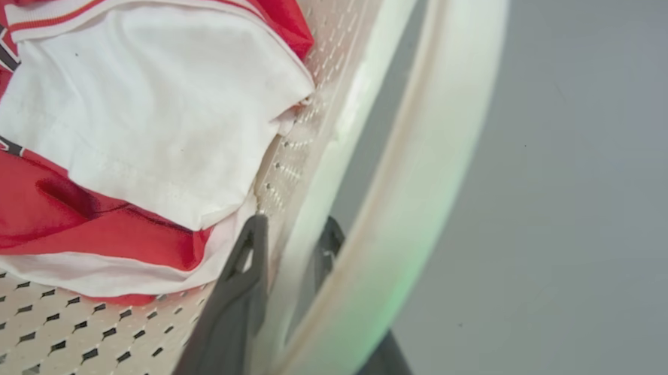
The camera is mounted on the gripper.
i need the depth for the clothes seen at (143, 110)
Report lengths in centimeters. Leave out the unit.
17.5
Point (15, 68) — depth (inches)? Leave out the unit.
7.2
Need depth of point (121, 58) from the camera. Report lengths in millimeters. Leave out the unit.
174
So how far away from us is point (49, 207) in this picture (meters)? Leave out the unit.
0.176
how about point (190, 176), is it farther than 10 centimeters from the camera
Yep.
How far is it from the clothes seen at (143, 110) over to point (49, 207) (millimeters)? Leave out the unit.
74
